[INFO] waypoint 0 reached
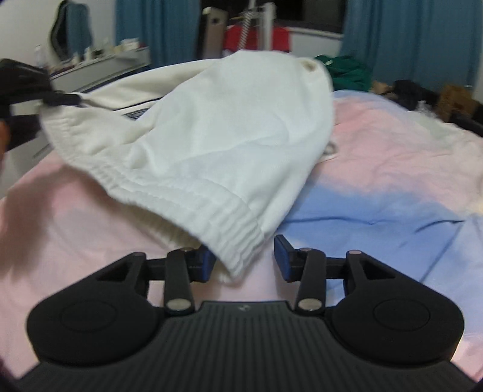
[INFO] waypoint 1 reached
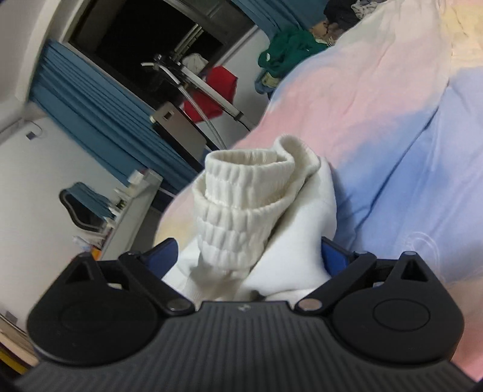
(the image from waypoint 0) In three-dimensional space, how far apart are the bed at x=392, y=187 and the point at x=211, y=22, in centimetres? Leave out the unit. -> 105.5
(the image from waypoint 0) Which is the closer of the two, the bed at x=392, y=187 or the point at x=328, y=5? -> bed at x=392, y=187
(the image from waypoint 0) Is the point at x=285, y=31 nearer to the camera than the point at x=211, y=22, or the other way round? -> point at x=211, y=22
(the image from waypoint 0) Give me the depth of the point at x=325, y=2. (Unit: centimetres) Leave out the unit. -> 126.9
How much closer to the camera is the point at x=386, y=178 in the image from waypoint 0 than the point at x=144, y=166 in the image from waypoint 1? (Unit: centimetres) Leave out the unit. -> 179.2
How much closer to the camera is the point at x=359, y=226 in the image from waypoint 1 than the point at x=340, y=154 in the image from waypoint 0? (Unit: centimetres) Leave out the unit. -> 13.0
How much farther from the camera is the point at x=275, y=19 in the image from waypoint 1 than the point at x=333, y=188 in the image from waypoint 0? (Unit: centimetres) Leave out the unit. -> 102.3
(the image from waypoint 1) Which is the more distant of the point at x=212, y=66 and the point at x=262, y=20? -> point at x=212, y=66
